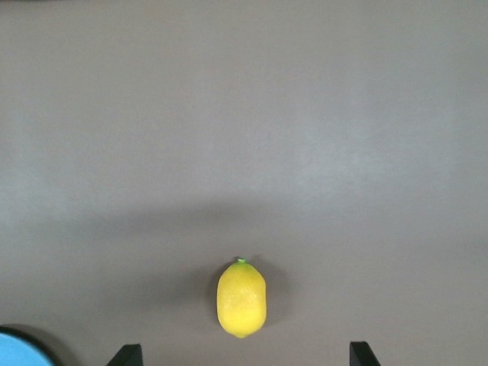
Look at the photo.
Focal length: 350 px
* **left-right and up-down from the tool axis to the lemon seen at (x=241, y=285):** left by 20 mm / down by 42 mm
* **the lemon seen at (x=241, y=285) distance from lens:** 398 mm
